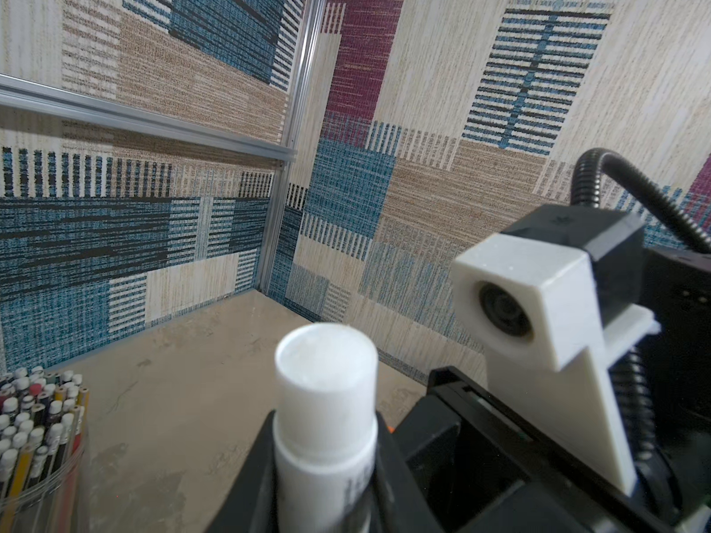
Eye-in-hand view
distance camera to pixel (80, 236): 43.2 centimetres.
Euclidean pixel (36, 59)–pixel (596, 232): 55.6 centimetres.
estimated depth of pixel (36, 59): 31.7 centimetres.
dist pixel (210, 388) to pixel (273, 62): 65.6 centimetres.
straight-line distance pixel (391, 49) to pixel (567, 29): 31.4 centimetres.
pixel (273, 62) depth estimate: 65.7 centimetres.
pixel (210, 388) depth (from camera): 49.7 centimetres.
pixel (596, 232) camera distance: 8.5 centimetres.
